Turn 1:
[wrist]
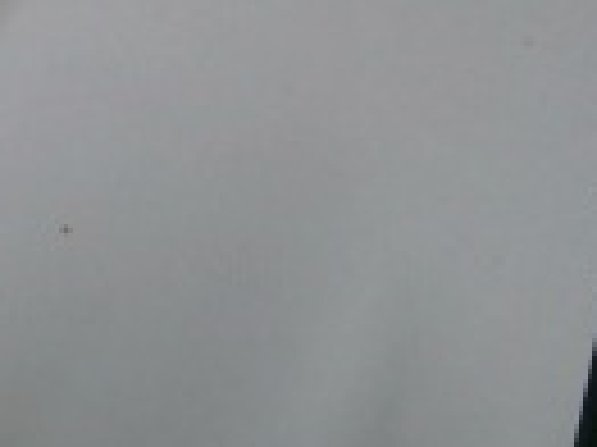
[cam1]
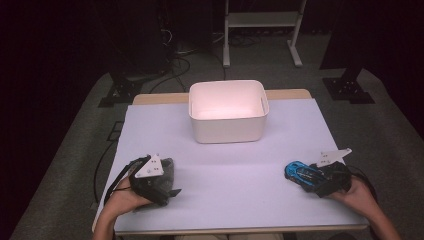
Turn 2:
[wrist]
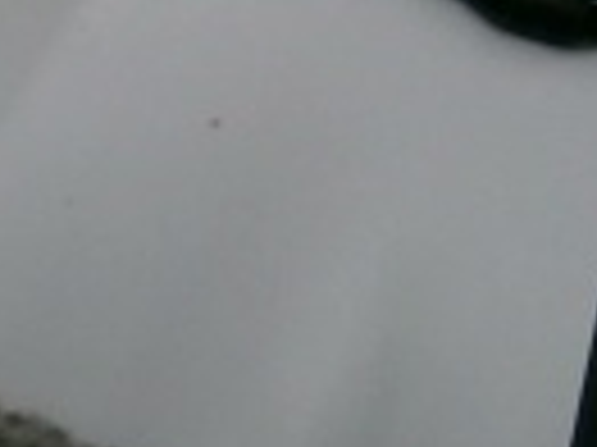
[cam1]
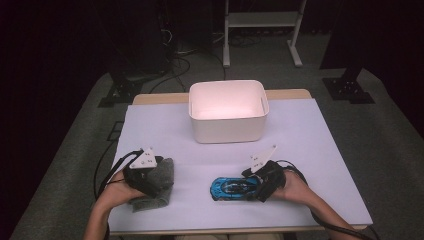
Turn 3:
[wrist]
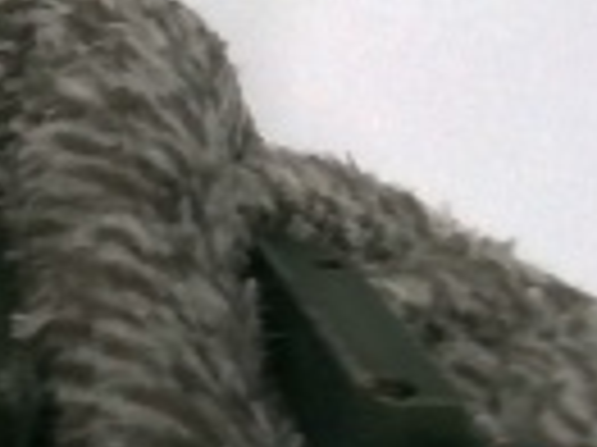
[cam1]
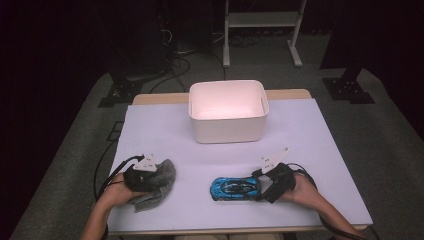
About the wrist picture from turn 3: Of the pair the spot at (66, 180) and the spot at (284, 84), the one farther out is the spot at (284, 84).
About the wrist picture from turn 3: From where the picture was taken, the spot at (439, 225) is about 4.2 inches away.
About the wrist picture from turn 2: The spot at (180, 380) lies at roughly 6.9 inches from the camera.
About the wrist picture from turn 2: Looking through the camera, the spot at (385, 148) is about 8.0 inches away.
